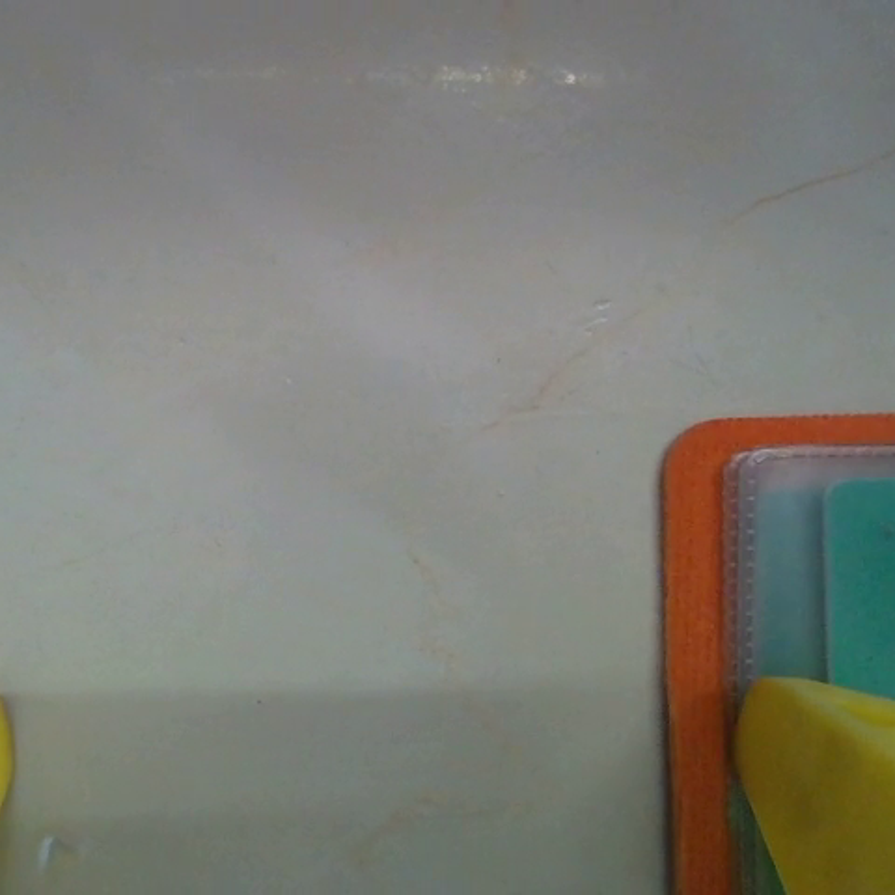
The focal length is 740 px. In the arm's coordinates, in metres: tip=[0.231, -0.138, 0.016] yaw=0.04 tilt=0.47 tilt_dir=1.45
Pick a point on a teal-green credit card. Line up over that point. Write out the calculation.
Teal-green credit card: at (886, 526)
Where the gripper would land: (369, 711)
Gap right in the picture ≈ 0.068 m
Gap up in the picture ≈ 0.023 m
Picture right, in the arm's axes = (cos(yaw), sin(yaw)) = (cos(0.04), sin(0.04)) = (0.999, 0.040)
Picture up, in the arm's axes = (-sin(yaw), cos(yaw)) = (-0.040, 0.999)
Move = gap right * picture right + gap up * picture up = 0.068 * (0.999, 0.040) + 0.023 * (-0.040, 0.999) = (0.067, 0.026) m
New position = tip + move = (0.231, -0.138) + (0.067, 0.026) = (0.298, -0.112) m
Distance to move = sqrt(0.067^2 + 0.026^2) = 0.072 m
Lined up before the move (within 0.02 m)? 0.072 >= 0.02, so no
